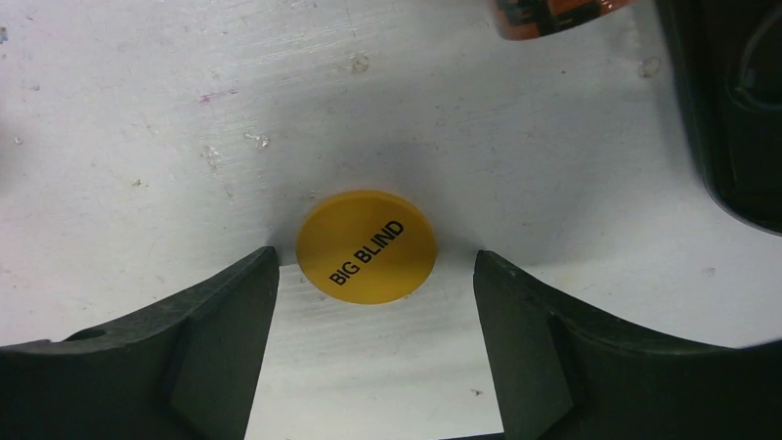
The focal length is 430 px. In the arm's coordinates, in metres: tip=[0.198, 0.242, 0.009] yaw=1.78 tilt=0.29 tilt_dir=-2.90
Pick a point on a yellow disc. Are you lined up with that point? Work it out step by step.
Yellow disc: at (365, 248)
Going straight down, the gripper lands at: (375, 256)
Offset right in the picture: about -0.004 m
Offset up in the picture: about 0.005 m
Picture right, in the arm's axes = (cos(yaw), sin(yaw)) = (cos(1.78), sin(1.78)) = (-0.208, 0.978)
Picture up, in the arm's axes = (-sin(yaw), cos(yaw)) = (-0.978, -0.208)
Move = offset right * picture right + offset up * picture up = -0.004 * (-0.208, 0.978) + 0.005 * (-0.978, -0.208) = (-0.004, -0.005) m
New position = tip + move = (0.198, 0.242) + (-0.004, -0.005) = (0.194, 0.237) m
Length of the move = sqrt((-0.004)^2 + (-0.005)^2) = 0.006 m
Lined up (within 0.02 m)? 0.006 < 0.02, so yes
